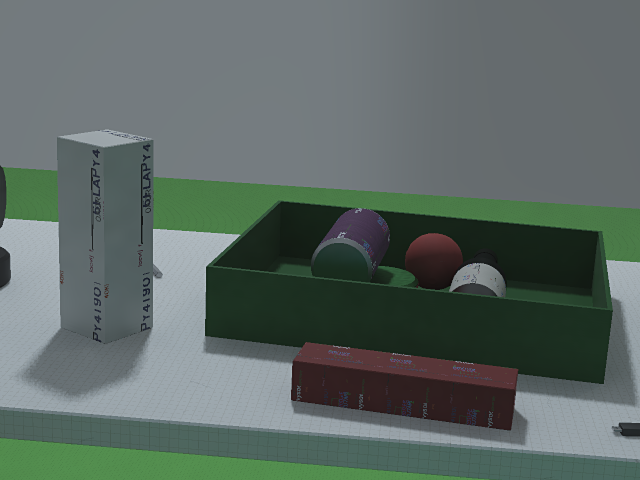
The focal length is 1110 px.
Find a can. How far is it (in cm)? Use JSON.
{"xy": [352, 247], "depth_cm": 114.1}
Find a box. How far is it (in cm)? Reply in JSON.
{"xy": [405, 385], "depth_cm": 96.3}
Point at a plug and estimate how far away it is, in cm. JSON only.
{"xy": [627, 429], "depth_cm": 95.0}
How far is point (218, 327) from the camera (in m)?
1.132
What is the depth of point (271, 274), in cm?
110.5
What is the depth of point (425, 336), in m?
1.088
